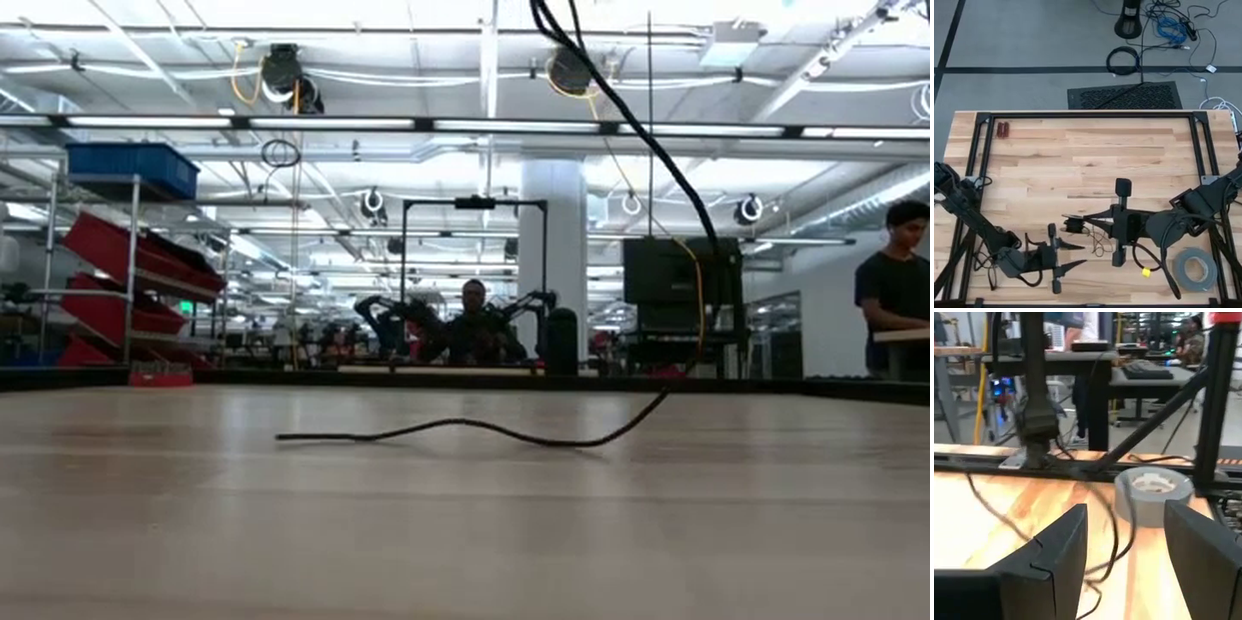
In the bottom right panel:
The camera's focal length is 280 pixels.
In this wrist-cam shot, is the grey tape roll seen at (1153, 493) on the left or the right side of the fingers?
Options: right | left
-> right
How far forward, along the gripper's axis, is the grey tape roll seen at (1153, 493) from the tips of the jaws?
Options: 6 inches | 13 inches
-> 13 inches
